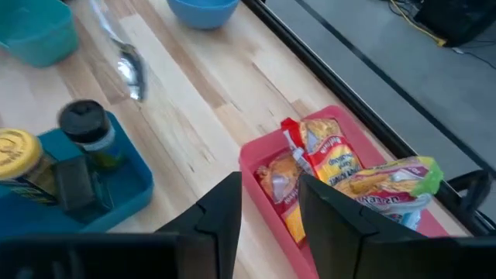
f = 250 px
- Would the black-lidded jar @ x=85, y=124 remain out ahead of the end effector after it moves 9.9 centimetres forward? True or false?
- true
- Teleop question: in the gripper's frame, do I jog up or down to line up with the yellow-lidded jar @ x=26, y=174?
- down
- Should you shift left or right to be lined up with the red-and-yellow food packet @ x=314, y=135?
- right
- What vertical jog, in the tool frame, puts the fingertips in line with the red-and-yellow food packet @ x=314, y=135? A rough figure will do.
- down: 5 centimetres
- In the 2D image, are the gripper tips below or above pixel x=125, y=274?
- above
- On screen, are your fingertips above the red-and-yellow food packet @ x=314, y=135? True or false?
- false
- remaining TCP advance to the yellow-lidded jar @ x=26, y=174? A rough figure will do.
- 11 centimetres
